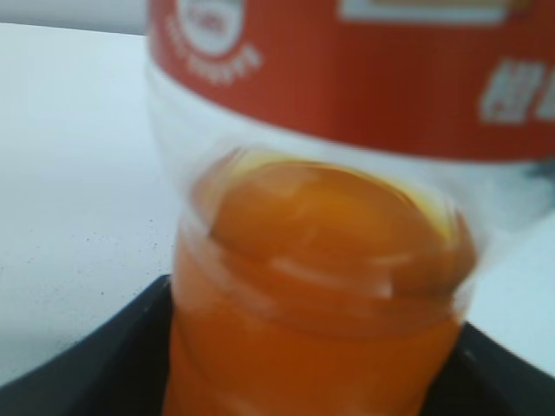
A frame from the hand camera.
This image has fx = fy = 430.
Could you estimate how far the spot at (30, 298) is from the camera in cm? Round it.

About 16 cm.

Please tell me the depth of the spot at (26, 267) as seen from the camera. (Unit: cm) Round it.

About 17 cm.

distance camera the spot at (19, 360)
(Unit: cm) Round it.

About 14 cm.

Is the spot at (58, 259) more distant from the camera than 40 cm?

No.

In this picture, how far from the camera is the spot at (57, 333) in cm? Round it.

About 15 cm.

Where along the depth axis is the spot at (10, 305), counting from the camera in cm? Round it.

About 16 cm.

